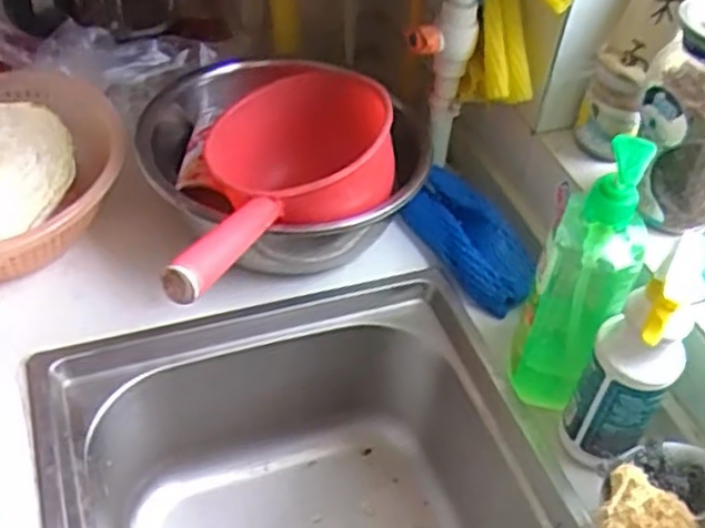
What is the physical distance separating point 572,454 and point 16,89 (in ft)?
2.254

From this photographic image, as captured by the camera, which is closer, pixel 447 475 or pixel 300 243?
pixel 300 243

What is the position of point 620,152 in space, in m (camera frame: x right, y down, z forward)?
(0.193, -0.080, 0.570)

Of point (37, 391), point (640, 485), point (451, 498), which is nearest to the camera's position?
point (640, 485)

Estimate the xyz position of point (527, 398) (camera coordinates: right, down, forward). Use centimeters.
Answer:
(15.6, 12.0, 70.4)

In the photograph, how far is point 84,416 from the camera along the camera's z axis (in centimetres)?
70.6

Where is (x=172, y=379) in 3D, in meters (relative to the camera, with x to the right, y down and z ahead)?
(-0.170, 0.110, 0.757)

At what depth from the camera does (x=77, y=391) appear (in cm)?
72.1

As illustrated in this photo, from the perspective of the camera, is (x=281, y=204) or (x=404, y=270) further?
(x=404, y=270)

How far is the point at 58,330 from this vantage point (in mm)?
734

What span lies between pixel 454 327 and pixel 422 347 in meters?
0.037

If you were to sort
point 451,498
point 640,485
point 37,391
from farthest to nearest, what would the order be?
point 451,498 > point 37,391 > point 640,485

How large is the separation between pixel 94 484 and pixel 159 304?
17.2cm

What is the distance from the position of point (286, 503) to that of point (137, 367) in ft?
0.741

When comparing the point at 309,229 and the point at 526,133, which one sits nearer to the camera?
the point at 309,229

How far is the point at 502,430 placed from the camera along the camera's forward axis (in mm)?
711

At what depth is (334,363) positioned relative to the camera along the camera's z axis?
804 millimetres

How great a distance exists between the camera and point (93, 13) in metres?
1.104

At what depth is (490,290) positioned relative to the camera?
0.781 meters

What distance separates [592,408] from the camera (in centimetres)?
62.2

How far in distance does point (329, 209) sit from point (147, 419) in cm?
27.3

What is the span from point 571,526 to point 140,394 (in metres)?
0.401

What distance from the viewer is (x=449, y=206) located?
847 mm
